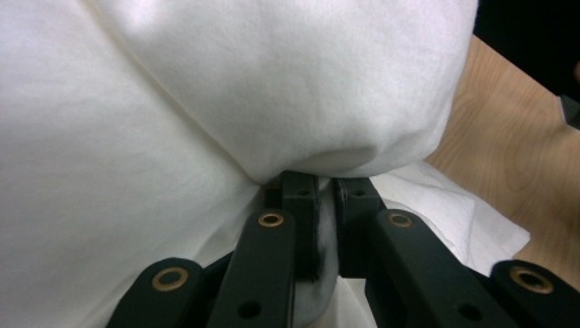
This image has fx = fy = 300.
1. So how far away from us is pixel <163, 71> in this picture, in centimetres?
9.5 cm
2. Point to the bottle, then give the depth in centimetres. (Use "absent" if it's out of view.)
absent
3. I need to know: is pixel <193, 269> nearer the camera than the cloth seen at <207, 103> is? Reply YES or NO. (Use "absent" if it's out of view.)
YES
